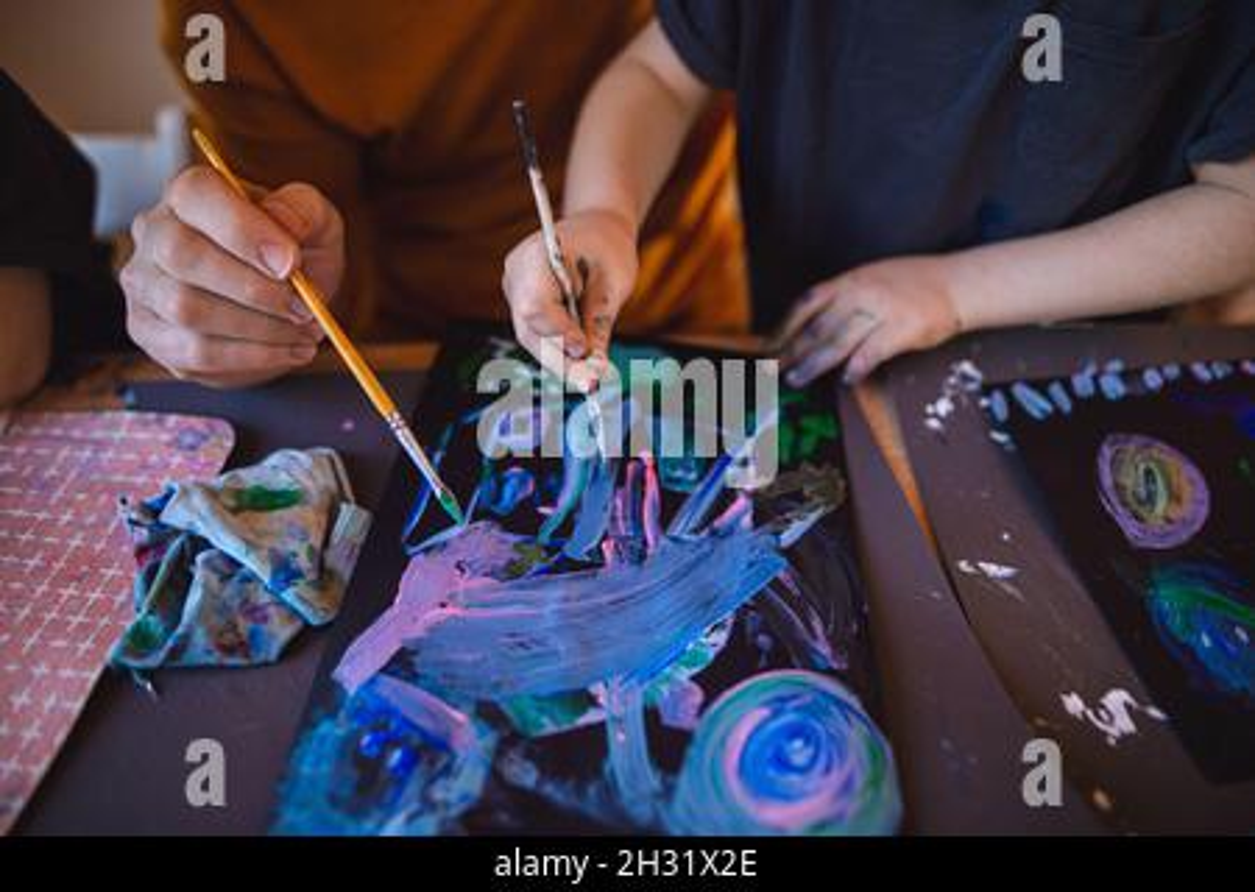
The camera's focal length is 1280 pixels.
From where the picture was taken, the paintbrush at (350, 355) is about 47.4 centimetres away.
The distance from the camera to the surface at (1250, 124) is 53.4 centimetres.
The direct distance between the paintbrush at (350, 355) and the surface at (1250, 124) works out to 38.1 centimetres.
